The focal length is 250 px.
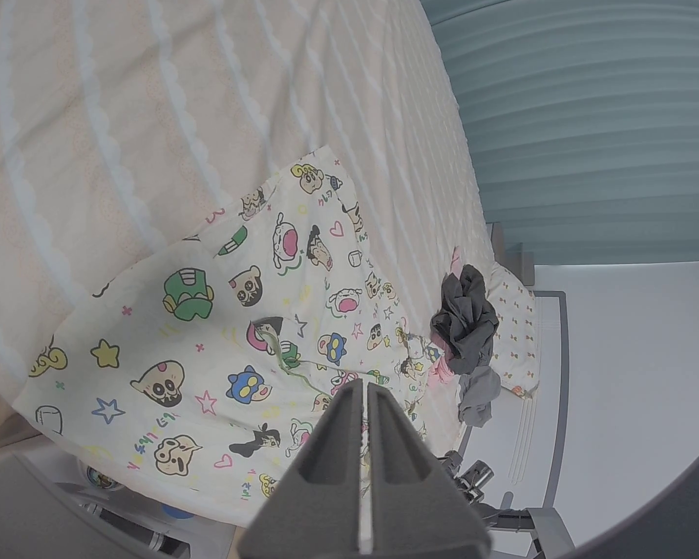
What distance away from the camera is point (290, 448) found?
29.4cm

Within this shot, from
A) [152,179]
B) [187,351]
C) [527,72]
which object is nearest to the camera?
[152,179]

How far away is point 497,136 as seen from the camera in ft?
3.792

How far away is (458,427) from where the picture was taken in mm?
957

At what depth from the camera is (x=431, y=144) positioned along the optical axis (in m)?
0.654

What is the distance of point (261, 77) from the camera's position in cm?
23.4

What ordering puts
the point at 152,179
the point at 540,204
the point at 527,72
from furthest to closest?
1. the point at 540,204
2. the point at 527,72
3. the point at 152,179

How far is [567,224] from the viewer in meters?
1.301

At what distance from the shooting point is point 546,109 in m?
0.909

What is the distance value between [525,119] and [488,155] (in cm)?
30.2

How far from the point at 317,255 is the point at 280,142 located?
5.69 inches

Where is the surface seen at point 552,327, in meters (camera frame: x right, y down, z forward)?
(1.153, 0.304, 1.195)

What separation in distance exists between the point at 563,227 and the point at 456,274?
4.117 ft

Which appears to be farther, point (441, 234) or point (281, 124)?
point (441, 234)

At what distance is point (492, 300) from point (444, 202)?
69.1 centimetres

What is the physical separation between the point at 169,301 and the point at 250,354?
0.295 ft

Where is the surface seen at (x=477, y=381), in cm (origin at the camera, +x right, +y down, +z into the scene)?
(50.3, 41.4, 90.9)

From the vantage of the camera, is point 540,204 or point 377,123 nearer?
point 377,123

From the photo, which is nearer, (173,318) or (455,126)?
(173,318)

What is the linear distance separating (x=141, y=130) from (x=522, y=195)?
5.733 feet

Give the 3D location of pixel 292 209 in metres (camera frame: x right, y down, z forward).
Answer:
(-0.066, -0.080, 0.282)

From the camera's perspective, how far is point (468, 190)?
0.991 metres

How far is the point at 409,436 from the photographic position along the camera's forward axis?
0.065m
